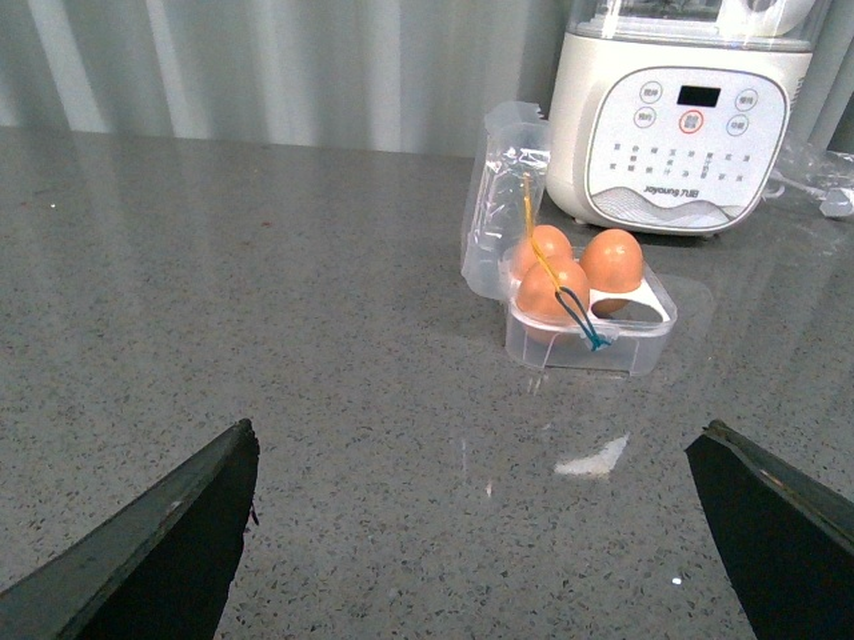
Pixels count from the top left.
How far must the end effector move forward until its tips are level with the box at <681, 112>, in meters?
~0.384 metres
Is the box at <681, 112> left or right of the robot hand?
right
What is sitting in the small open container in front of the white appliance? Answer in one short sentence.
Brown eggs are sitting in the small open container.
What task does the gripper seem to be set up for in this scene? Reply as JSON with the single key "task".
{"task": "handling eggs in a small open container"}
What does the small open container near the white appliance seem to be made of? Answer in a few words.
Clear plastic
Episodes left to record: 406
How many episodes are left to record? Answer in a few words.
406 episodes
